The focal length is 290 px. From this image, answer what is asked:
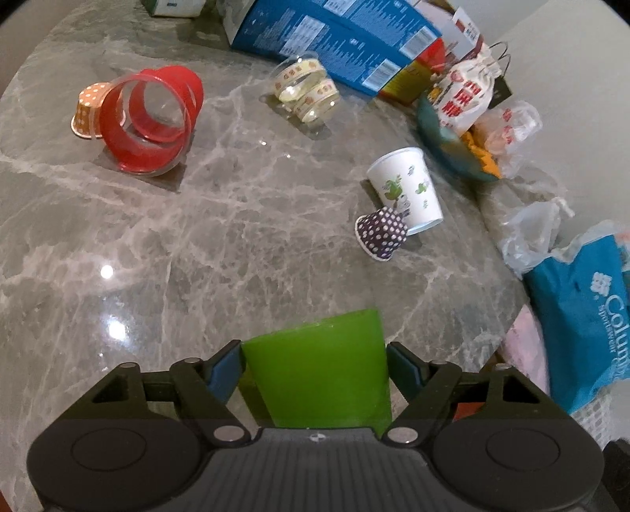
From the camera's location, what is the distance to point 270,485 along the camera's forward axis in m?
0.044

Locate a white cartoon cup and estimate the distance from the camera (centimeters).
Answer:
(410, 189), 26.6 centimeters

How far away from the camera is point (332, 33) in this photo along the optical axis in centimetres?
32.0

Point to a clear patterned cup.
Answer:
(305, 87)

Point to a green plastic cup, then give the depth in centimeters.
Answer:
[319,374], 11.5 centimeters

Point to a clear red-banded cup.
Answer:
(153, 118)

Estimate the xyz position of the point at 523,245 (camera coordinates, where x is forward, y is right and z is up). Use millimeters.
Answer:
(473, 413, 68)

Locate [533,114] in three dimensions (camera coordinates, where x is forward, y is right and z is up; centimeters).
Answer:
(37.3, 41.6, 31.5)

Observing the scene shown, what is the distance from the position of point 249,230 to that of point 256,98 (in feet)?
0.593

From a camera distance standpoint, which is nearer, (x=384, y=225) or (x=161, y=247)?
(x=161, y=247)

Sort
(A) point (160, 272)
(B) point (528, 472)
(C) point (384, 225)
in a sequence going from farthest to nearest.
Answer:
(C) point (384, 225) → (A) point (160, 272) → (B) point (528, 472)

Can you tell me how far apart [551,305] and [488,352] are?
313 millimetres

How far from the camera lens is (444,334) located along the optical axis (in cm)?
28.2

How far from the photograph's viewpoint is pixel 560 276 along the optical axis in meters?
0.468

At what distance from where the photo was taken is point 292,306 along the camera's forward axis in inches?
7.67

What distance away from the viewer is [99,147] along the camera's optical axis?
15.4cm

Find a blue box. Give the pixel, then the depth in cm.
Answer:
(339, 39), 33.4 cm

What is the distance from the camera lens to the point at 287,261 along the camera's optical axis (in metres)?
0.208

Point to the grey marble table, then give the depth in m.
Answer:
[236,220], 0.198 m

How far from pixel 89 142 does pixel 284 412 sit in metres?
0.221

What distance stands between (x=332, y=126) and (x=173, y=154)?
0.767ft

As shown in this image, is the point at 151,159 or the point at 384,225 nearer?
the point at 151,159

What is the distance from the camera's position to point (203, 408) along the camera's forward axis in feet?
0.226
